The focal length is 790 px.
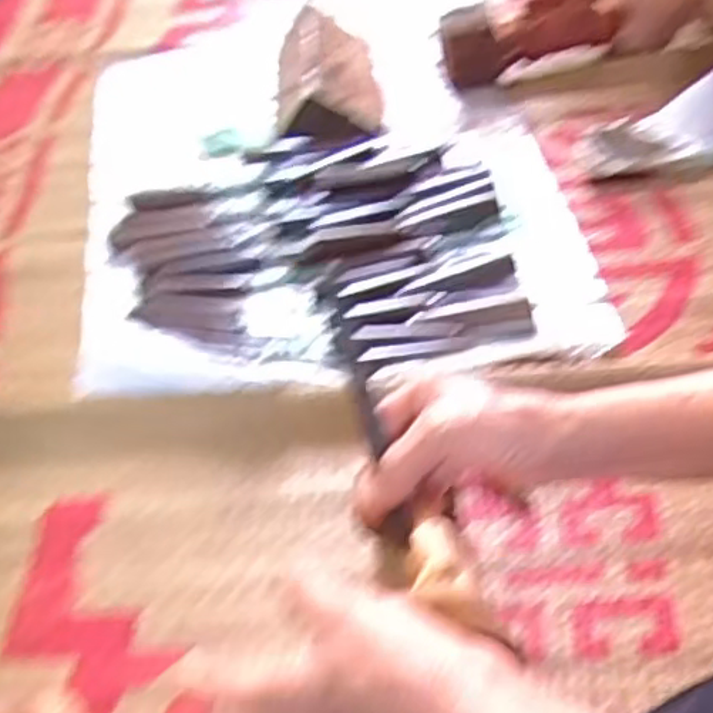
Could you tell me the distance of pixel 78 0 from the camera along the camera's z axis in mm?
1180

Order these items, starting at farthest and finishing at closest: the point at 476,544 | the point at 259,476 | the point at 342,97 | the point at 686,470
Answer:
1. the point at 342,97
2. the point at 259,476
3. the point at 476,544
4. the point at 686,470

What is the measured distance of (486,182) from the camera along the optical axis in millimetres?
824

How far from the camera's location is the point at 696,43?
0.919 m

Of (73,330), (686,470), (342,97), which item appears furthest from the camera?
(342,97)

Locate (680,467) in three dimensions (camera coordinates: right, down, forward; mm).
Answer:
(174, 60, 403)

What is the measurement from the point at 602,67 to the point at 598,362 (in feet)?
1.475

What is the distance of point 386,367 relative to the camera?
0.686 metres

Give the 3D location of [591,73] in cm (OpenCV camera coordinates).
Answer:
(27.9, -32.9, 93.5)

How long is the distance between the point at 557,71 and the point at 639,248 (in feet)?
0.971

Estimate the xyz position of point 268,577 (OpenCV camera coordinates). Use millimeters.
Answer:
(-63, 165, 590)

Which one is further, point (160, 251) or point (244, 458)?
point (160, 251)

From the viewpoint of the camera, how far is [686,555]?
1.774ft

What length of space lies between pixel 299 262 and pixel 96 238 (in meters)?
0.224

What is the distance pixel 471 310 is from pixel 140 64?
57.6cm

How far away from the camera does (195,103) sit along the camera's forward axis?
3.326 feet

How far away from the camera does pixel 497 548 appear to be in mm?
578

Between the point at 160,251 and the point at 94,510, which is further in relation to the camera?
the point at 160,251

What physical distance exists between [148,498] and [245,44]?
0.688m

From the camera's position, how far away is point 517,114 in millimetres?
902

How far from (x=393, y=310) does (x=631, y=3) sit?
46.6 centimetres

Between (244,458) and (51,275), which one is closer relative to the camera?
(244,458)

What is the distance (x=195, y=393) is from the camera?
696mm
